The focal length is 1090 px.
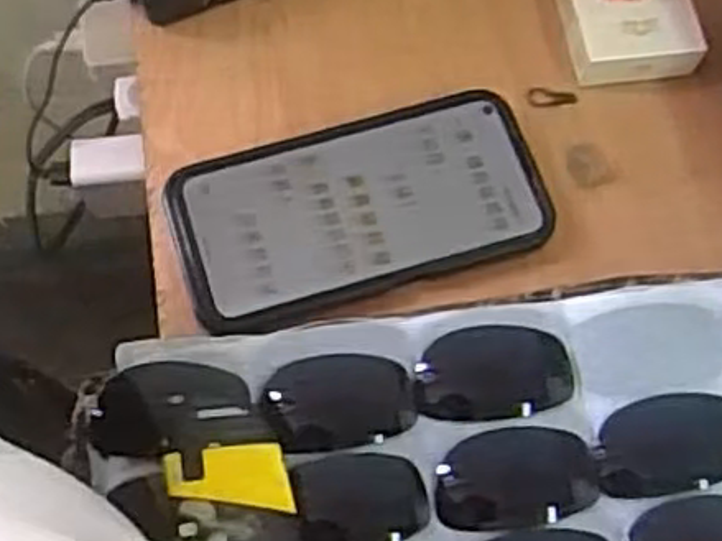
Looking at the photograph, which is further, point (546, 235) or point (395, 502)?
point (546, 235)

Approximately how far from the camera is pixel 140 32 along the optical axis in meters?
0.526

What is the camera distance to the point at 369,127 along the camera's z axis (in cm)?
50.3

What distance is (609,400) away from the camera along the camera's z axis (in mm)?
390

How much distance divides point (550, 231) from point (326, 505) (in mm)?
177

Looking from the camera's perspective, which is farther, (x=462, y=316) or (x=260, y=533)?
(x=462, y=316)

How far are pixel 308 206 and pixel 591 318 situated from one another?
146mm

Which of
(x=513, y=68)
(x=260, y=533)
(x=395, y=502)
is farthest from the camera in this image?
(x=513, y=68)

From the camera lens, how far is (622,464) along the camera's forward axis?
40.6 centimetres

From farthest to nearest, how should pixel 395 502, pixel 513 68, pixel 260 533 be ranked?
1. pixel 513 68
2. pixel 395 502
3. pixel 260 533

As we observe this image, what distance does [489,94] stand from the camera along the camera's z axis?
51.4 cm

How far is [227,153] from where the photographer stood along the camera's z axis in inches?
19.63

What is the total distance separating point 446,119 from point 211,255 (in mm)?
126

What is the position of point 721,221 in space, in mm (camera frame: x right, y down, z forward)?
(163, -23, 506)

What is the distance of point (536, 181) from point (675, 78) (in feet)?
0.315

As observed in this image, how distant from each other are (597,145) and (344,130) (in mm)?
120

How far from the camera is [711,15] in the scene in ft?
1.869

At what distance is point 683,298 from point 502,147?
0.131 meters

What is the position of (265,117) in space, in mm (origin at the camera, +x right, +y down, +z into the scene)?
(-45, -72, 512)

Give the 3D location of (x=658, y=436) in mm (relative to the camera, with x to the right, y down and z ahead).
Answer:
(108, 60, 406)

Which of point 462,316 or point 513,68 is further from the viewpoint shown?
point 513,68

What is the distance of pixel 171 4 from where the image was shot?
0.525m

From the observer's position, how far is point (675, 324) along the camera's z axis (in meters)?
0.397
